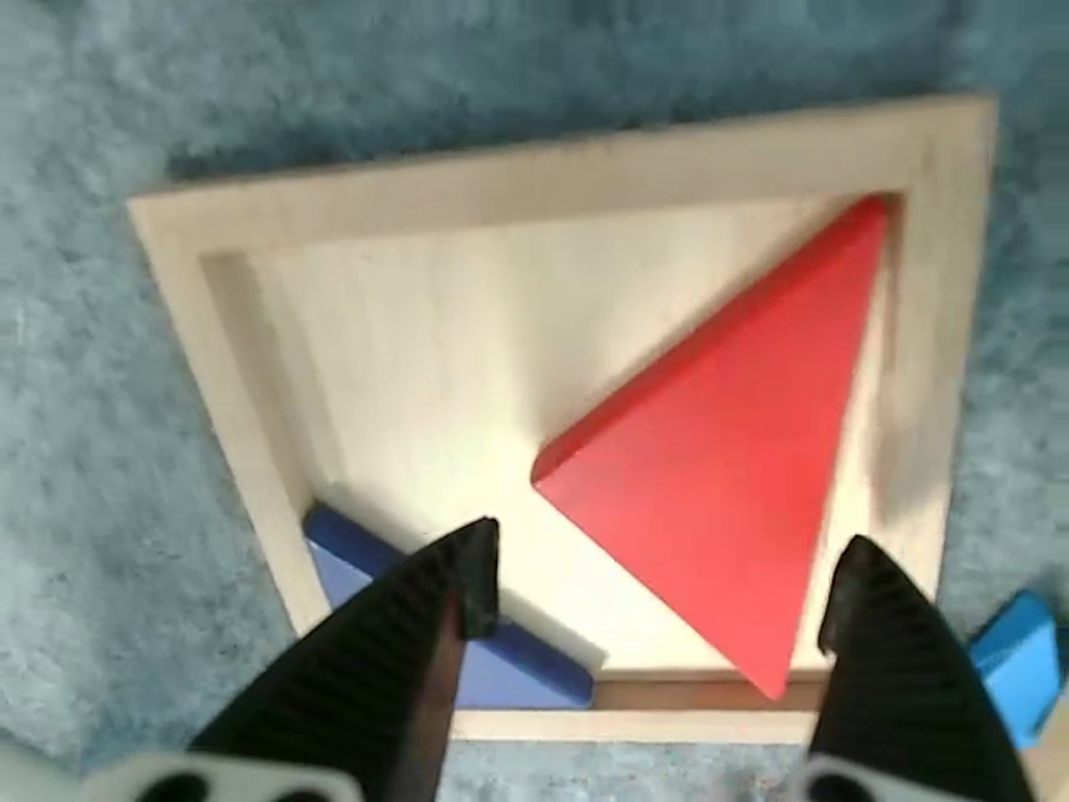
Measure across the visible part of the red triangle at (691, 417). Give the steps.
Physical size ≈ 3.7 cm
Endpoints: (607, 398), (837, 450)
Size in the image = sqrt((837 - 607)^2 + (450 - 398)^2) = 236 px
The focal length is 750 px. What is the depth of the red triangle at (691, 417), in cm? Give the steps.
Depth = focal length * physical size / size in the image = 750 * 3.7 / 236 = 11.8 cm
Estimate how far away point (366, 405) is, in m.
0.13
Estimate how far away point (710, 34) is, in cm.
10.0
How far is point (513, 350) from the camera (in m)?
0.12
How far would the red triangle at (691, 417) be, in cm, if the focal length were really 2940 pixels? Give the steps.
Depth = focal length * physical size / size in the image = 2940 * 3.7 / 236 = 46.1 cm
